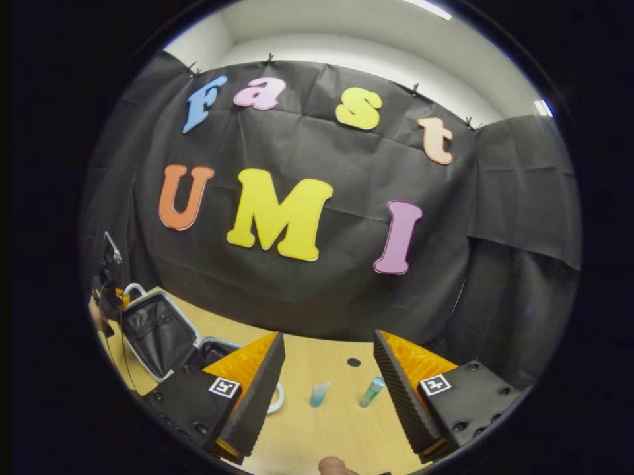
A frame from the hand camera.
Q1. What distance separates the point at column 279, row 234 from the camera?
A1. Estimated at 82.0 cm.

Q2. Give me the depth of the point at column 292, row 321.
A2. Roughly 85.0 cm from the viewpoint.

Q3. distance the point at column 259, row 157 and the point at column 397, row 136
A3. Approximately 58.8 cm.

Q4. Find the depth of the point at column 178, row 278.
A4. I'd estimate 86.5 cm.

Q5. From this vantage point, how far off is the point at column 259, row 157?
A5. The camera is 80.4 cm from the point at column 259, row 157.

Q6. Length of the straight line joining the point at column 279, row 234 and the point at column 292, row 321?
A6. It's about 41.7 cm.

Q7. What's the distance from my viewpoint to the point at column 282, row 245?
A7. Around 81.7 cm.

